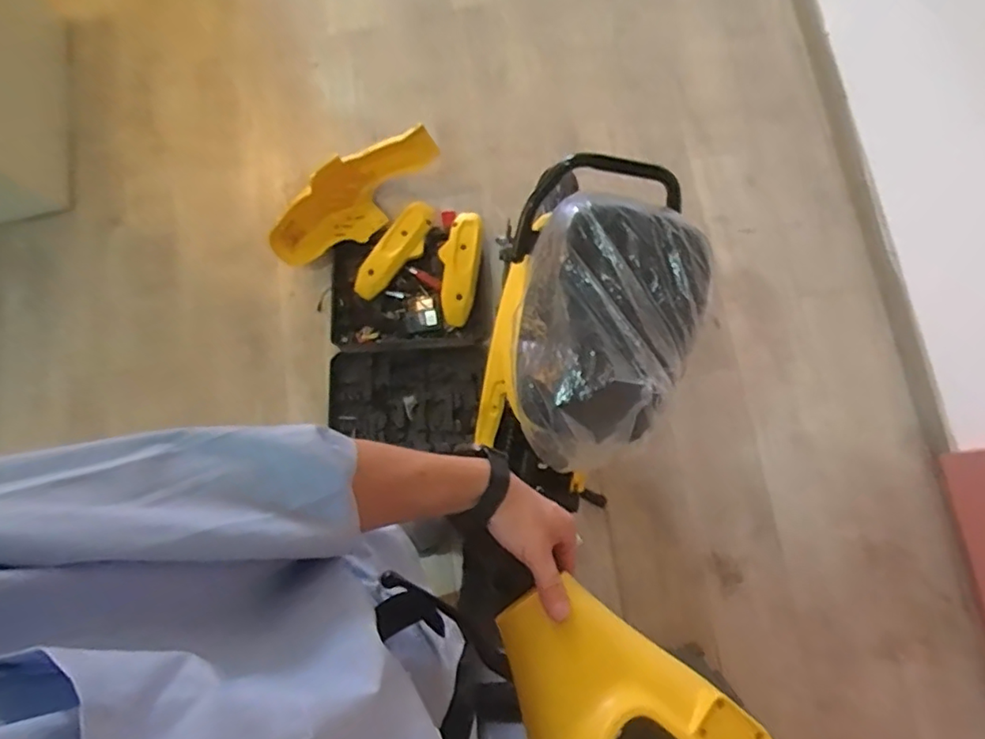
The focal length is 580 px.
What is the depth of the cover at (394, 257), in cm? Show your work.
Edges: (432, 206), (359, 297)
Actual span ≈ 30.6 cm
Span in the image = √((432 - 359)² + (297 - 206)²) = 117 px
Distance from the camera = focal length · actual span / span in the image = 580 · 30.6 / 117 = 151.7 cm
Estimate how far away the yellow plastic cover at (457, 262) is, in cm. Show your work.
Edges: (462, 212), (455, 328)
Actual span ≈ 30.3 cm
Span in the image = √((462 - 455)² + (328 - 212)²) = 116 px
Distance from the camera = focal length · actual span / span in the image = 580 · 30.3 / 116 = 151.5 cm
